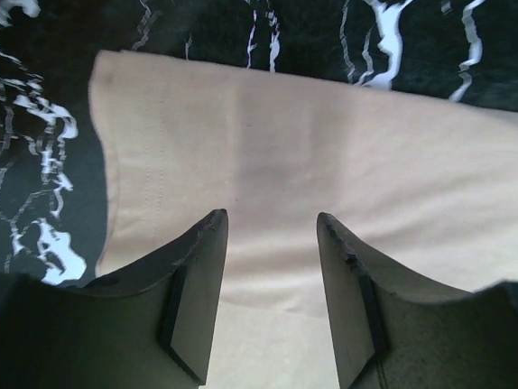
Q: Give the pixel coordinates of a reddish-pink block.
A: no reddish-pink block in view
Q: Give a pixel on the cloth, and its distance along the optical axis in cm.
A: (284, 163), 17.4 cm
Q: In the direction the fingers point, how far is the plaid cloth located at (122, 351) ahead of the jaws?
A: plaid cloth not visible
